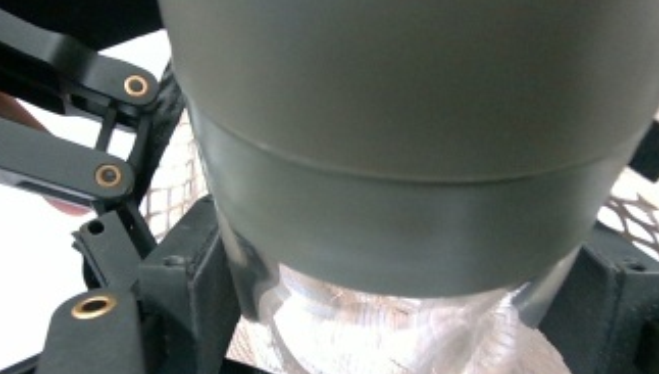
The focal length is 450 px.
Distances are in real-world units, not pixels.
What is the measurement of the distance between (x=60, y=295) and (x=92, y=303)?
252 millimetres

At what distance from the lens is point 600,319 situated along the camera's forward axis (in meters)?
0.072

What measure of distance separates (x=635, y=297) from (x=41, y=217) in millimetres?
352

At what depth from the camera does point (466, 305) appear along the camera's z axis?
0.063 m

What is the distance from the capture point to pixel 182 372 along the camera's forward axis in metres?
0.074

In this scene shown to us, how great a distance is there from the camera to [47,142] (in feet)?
0.346

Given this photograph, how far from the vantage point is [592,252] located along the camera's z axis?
0.074 metres

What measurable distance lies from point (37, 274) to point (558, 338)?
30.8 centimetres

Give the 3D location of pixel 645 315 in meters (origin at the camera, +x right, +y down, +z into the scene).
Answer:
(0.051, 0.021, 0.069)

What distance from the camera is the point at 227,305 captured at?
0.272 feet

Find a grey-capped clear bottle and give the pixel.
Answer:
(439, 127)

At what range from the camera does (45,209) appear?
0.320 m

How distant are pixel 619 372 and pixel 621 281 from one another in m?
0.017

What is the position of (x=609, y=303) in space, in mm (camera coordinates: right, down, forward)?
(45, 19, 70)

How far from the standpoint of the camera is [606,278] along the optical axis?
0.070m
